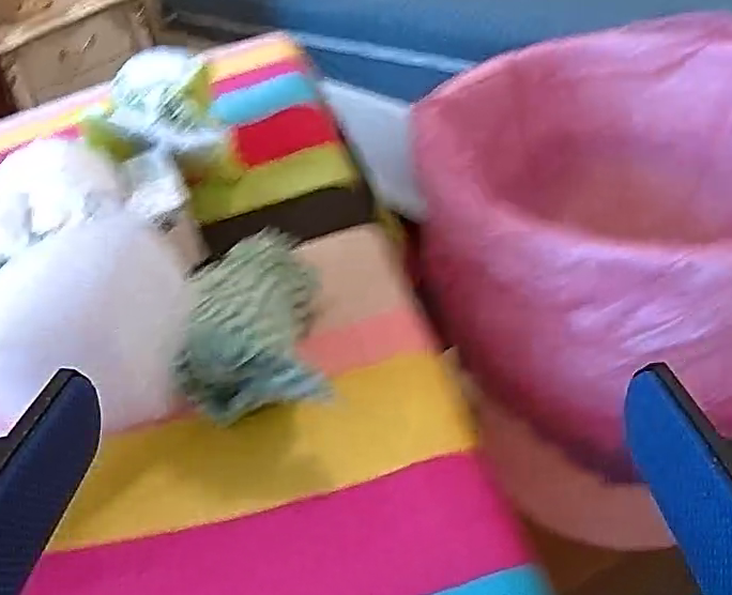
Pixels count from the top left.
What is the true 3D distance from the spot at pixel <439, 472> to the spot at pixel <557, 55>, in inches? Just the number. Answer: 10.7
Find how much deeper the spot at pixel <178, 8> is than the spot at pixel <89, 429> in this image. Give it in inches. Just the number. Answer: 65.9
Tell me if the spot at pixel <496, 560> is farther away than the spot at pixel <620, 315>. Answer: nope
